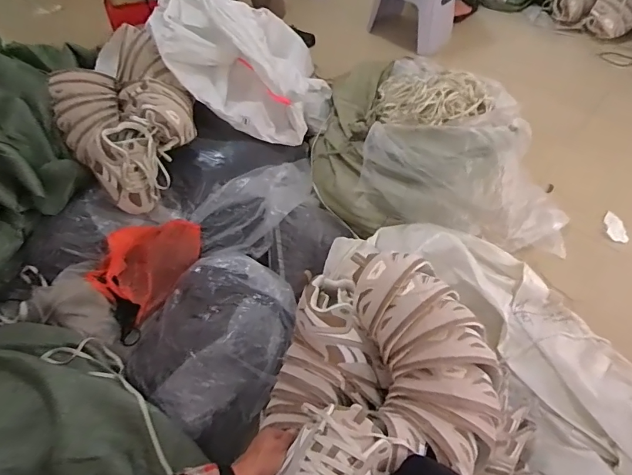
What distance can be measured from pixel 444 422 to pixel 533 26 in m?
2.012

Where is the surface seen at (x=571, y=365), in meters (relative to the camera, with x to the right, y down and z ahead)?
(0.566, 0.284, 0.900)

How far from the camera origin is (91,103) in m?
1.042

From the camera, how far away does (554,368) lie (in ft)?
2.946

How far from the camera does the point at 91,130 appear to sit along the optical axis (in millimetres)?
1027

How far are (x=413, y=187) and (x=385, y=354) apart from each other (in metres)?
0.546

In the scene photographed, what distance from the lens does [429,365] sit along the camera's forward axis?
24.19 inches

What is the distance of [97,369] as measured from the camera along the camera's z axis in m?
0.809

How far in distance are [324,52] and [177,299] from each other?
131.5cm

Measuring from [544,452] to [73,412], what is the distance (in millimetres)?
890

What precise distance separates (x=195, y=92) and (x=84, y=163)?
34.0 cm

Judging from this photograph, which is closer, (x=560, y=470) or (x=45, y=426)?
(x=45, y=426)

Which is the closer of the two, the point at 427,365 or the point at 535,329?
the point at 427,365

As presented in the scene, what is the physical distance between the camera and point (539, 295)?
3.279 feet

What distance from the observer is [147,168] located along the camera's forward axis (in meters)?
0.988

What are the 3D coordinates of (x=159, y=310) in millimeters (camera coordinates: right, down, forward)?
(-348, 163, 904)

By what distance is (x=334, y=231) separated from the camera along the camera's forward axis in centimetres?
107.9

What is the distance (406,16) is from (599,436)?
5.808 feet

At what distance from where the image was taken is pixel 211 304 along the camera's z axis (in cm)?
86.7

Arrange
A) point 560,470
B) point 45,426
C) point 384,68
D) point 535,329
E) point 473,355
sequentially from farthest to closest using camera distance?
point 384,68 > point 535,329 > point 560,470 > point 45,426 > point 473,355

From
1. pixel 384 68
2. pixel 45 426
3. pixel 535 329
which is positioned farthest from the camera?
pixel 384 68

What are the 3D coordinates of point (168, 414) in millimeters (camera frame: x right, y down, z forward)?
(-267, 321, 737)

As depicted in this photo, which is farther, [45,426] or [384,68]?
[384,68]
